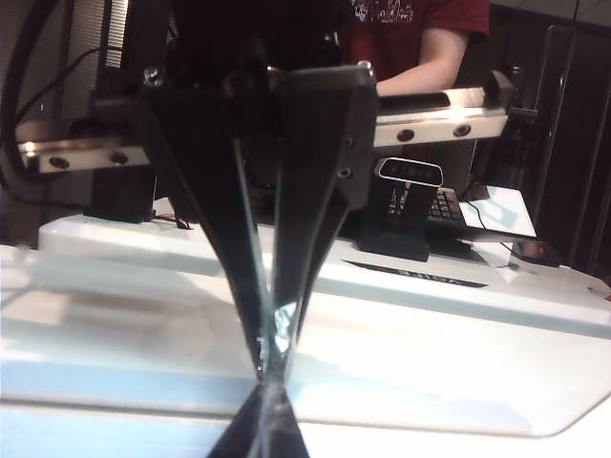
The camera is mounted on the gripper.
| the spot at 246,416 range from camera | 3 inches |
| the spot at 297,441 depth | 3 inches |
